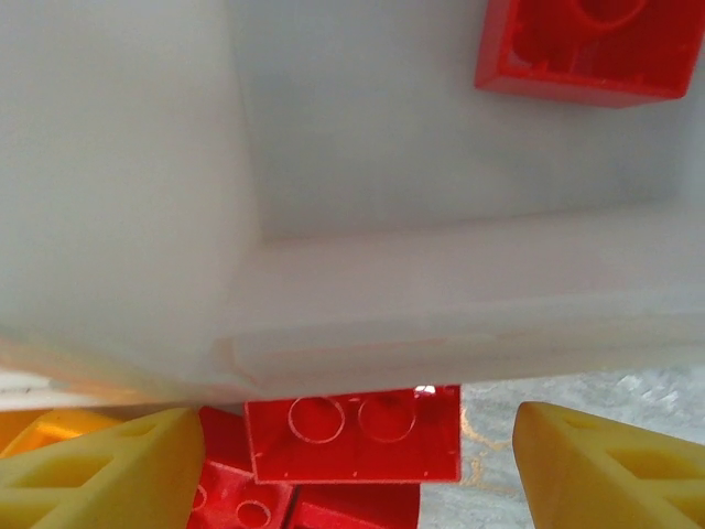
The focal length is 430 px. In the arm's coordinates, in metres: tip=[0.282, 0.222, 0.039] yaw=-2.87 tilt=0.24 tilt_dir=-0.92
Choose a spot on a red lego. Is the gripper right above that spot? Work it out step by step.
Red lego: at (390, 435)
Spot straight below the gripper: (359, 421)
Gap right in the image: about 0.007 m
Gap up in the image: about -0.003 m
Image right, in the arm's axes = (cos(yaw), sin(yaw)) = (cos(-2.87), sin(-2.87)) = (-0.963, -0.268)
Image up, in the arm's axes = (-sin(yaw), cos(yaw)) = (0.268, -0.963)
Move = gap right * image right + gap up * image up = 0.007 * (-0.963, -0.268) + (-0.003) * (0.268, -0.963) = (-0.008, 0.001) m
New position = tip + move = (0.282, 0.222) + (-0.008, 0.001) = (0.274, 0.223) m
Distance to move = sqrt((-0.008)^2 + 0.001^2) = 0.008 m
Lined up (within 0.02 m)? 0.008 < 0.02, so yes
